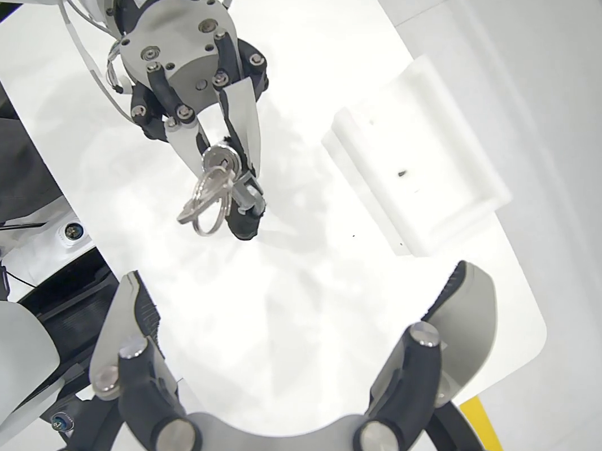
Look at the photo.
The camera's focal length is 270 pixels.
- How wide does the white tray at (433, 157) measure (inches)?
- 7.8 in
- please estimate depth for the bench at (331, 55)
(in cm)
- 41.4 cm
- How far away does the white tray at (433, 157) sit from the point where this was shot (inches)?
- 16.5 in
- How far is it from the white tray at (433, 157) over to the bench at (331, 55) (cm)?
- 22.9 cm
